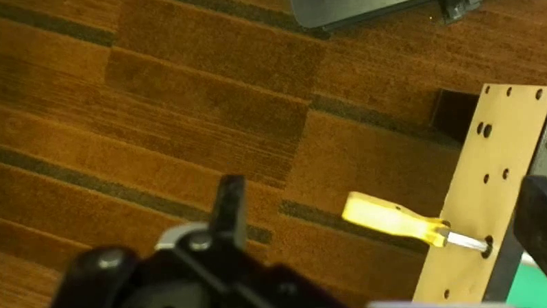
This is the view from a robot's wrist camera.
Operator: For this image, determine the depth of pixel column 240, row 130. No need to be exact. Tell me briefly.
Robot: 1.6 meters from the camera.
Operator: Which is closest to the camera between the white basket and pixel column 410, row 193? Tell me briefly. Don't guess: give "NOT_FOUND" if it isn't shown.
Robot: NOT_FOUND
Operator: Between the handle seen at column 391, row 218 and pixel column 359, row 155, how much farther out is the latter? No need to be exact. Tell me briefly. Don't guess: give "NOT_FOUND" if it isn't shown.
Robot: That's about 0.9 meters.
Operator: What's the distance from my viewpoint to pixel column 180, row 111? No need to be exact. Tell me briefly.
Robot: I'd say 1.6 meters.
